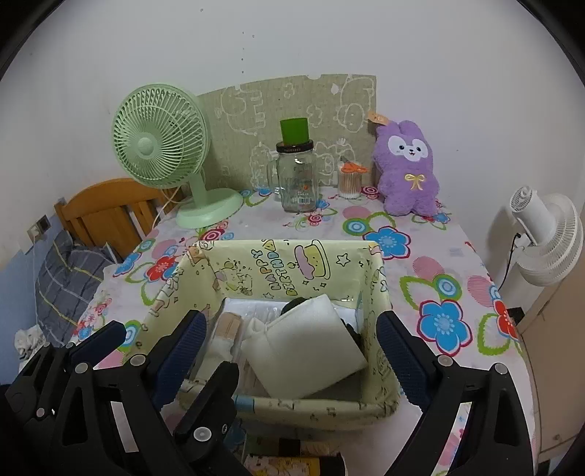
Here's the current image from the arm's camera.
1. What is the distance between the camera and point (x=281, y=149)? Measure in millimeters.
382mm
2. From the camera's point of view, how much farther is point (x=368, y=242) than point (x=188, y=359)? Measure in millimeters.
120mm
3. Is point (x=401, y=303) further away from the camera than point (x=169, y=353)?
yep
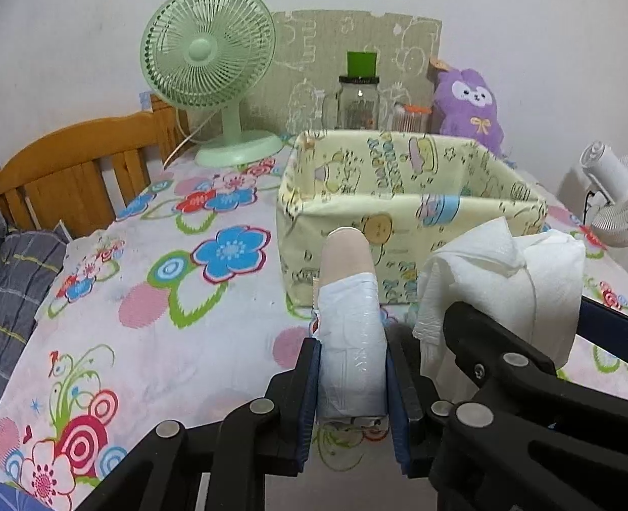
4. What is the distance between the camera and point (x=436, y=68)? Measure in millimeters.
530mm
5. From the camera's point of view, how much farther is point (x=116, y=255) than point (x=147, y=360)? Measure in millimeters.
111mm
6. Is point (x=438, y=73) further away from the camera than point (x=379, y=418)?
yep
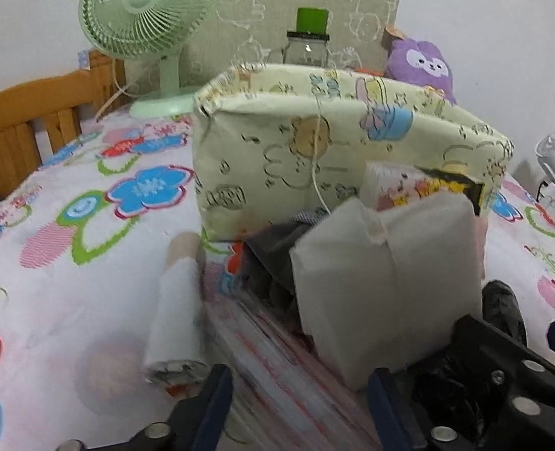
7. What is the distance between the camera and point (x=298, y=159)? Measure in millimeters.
165mm
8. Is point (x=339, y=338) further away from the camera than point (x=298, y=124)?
nope
